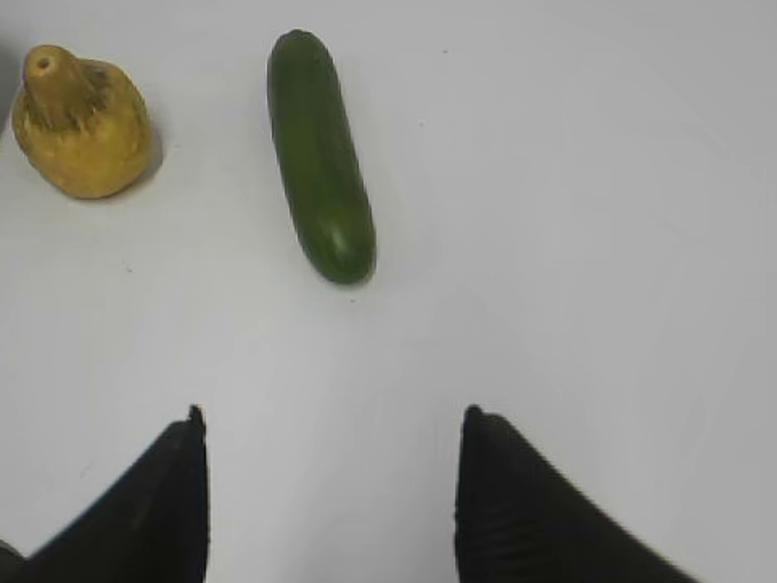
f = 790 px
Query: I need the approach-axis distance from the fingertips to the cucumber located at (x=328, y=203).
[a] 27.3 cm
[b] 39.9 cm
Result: a
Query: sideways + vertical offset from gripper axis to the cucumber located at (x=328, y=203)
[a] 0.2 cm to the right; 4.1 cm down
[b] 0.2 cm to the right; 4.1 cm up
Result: a
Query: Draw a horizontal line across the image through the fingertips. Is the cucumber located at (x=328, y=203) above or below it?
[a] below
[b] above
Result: b
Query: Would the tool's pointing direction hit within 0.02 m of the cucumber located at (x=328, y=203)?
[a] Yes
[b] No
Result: b
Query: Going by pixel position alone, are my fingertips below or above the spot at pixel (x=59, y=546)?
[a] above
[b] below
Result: a
